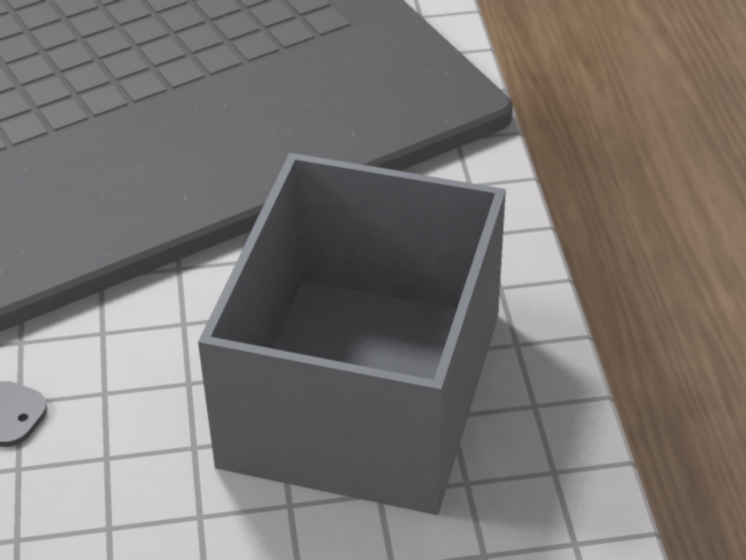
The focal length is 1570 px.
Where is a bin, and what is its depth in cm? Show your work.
Location: (359, 304)
Opposite edges: (314, 489), (382, 168)
Apparent span = √((382 - 314)² + (489 - 168)²) = 328 px
Actual span ≈ 12.0 cm
Distance from the camera = focal length × actual span / apparent span = 1570 × 12.0 / 328 = 57.4 cm
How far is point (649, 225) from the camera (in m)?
1.605
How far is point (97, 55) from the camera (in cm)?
71.9
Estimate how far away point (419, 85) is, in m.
0.701
